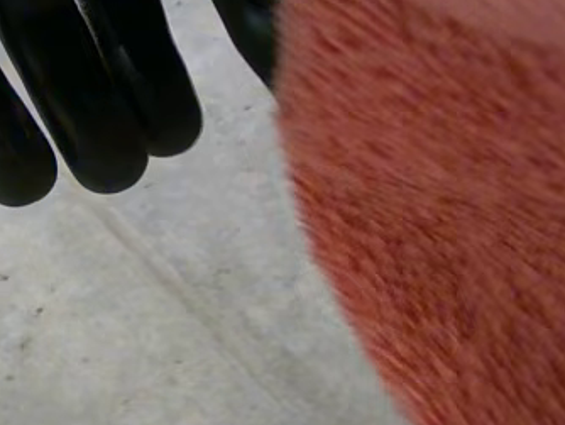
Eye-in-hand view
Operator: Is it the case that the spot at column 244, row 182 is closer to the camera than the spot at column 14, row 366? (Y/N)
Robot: N
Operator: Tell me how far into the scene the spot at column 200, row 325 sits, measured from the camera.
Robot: 28.6 inches
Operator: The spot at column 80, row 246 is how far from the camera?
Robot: 29.8 inches
